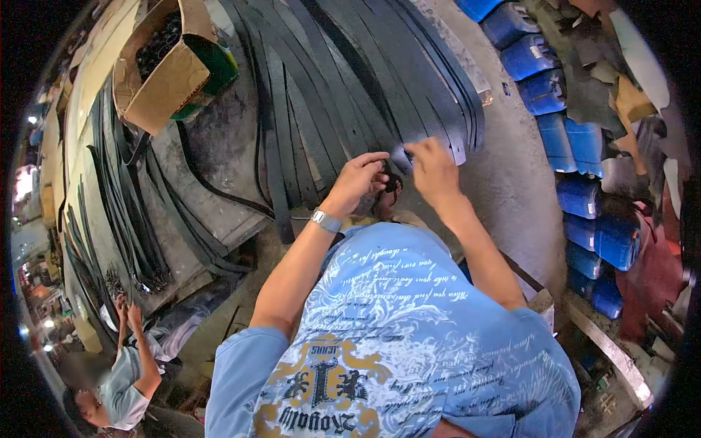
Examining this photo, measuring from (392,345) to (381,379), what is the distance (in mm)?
41

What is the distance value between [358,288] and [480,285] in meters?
0.235

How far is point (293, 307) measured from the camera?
0.335 m

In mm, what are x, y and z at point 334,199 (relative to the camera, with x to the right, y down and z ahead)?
(-32, -49, 363)

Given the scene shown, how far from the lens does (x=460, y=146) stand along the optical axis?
0.475 meters

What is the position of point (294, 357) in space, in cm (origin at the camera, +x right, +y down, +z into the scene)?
(-6.1, 13.0, 19.6)

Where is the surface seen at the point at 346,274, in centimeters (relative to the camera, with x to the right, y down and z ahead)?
(-1.1, 6.3, 31.2)

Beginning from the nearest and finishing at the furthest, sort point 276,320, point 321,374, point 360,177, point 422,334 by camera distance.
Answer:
point 321,374, point 422,334, point 276,320, point 360,177

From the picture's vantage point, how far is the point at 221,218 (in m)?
0.533

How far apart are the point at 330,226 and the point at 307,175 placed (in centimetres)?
18.7

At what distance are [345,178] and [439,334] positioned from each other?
11.06 inches

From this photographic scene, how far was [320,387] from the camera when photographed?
6.17 inches

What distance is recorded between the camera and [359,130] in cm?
46.4

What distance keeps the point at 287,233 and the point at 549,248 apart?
2259 mm

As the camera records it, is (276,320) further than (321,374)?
Yes

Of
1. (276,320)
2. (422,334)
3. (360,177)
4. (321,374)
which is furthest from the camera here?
(360,177)

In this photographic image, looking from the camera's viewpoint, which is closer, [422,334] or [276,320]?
[422,334]

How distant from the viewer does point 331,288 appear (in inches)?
12.10

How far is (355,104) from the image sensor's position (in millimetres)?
446

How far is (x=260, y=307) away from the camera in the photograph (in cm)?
32.1

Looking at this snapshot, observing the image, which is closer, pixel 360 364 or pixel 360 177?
pixel 360 364

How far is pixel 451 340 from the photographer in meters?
0.203

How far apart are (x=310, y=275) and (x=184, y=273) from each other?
563mm
